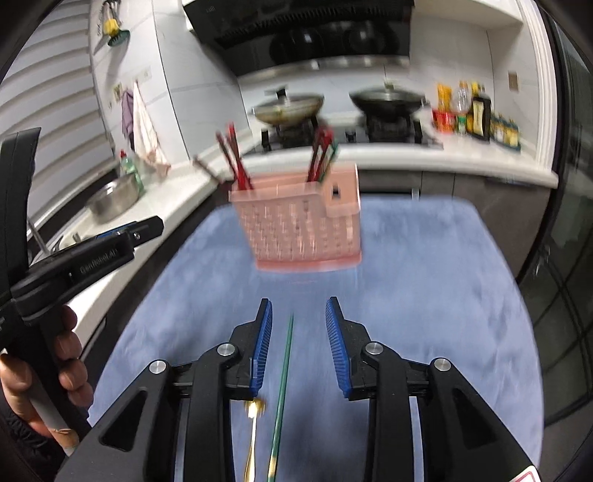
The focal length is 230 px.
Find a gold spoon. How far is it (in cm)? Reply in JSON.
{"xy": [254, 407], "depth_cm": 21.1}
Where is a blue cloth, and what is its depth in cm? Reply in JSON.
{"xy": [433, 288], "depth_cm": 29.8}
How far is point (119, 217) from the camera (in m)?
0.656
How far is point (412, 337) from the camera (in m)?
0.251
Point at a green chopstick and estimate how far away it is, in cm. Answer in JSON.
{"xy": [289, 337], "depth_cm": 29.1}
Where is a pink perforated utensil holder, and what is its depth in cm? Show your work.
Pixel: (297, 225)
Endpoints: (244, 229), (359, 213)
Span in pixels = √((359 − 244)² + (229 − 213)²) = 116 px
Physical span ≈ 17.7 cm
Distance from the camera = focal length × physical span ÷ span in pixels = 230 × 17.7 ÷ 116 = 35.1 cm
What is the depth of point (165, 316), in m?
0.352
